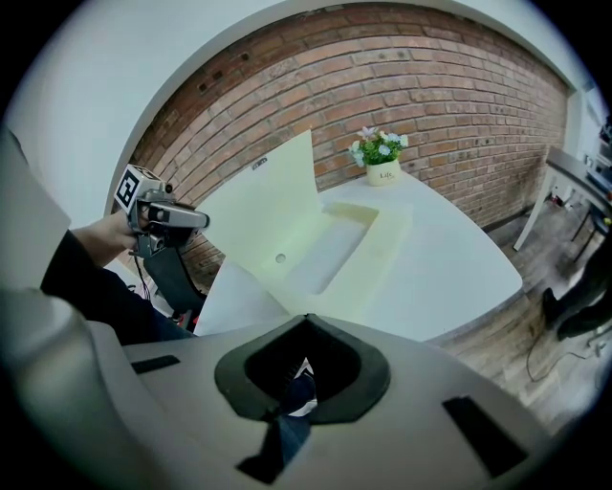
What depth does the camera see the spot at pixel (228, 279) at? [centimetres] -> approx. 44.7 centimetres
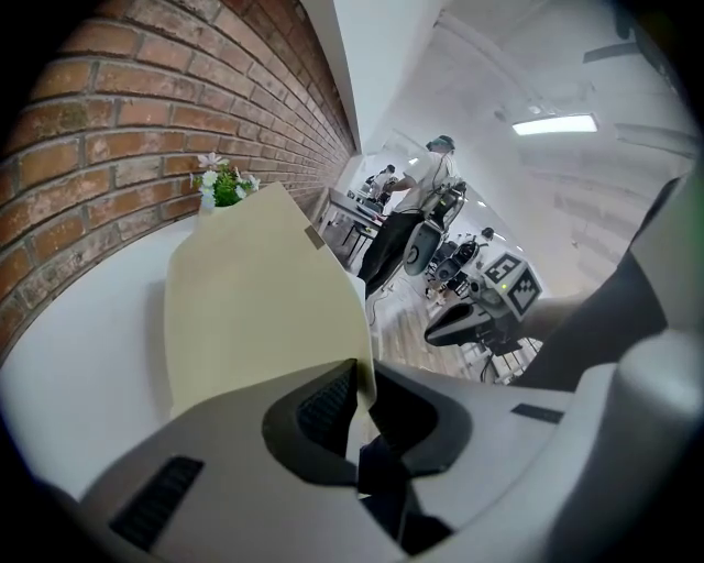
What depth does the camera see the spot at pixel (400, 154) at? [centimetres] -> approx. 296.8 centimetres
